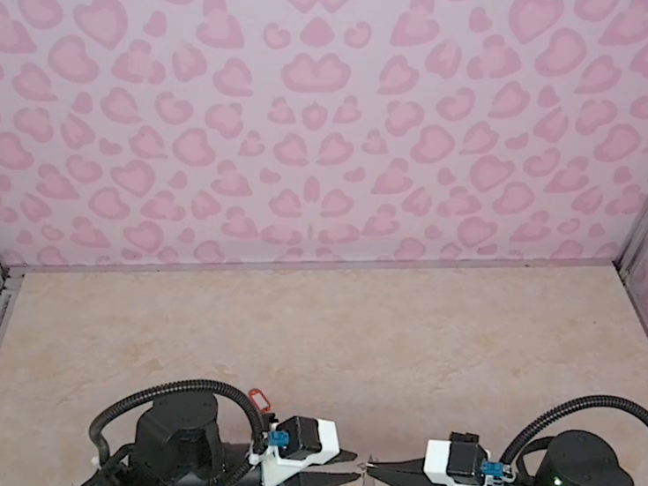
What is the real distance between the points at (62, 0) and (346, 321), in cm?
65.1
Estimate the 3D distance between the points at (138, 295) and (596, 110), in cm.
81.6
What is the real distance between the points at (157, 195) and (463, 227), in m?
0.55
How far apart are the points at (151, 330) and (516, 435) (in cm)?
72.3
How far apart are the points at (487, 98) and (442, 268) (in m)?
0.33
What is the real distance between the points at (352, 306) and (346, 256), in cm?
12.4
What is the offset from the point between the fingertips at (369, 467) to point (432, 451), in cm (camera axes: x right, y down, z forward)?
4.2, -3.6, -9.7
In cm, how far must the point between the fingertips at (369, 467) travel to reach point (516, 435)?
16.9
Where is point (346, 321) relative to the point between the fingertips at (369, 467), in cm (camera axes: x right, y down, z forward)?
2.4, -15.2, 47.2
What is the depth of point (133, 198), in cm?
114.3
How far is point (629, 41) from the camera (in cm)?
93.3
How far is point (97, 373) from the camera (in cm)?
108.2
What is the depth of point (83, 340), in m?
1.13
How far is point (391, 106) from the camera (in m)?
1.02
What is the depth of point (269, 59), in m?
0.96
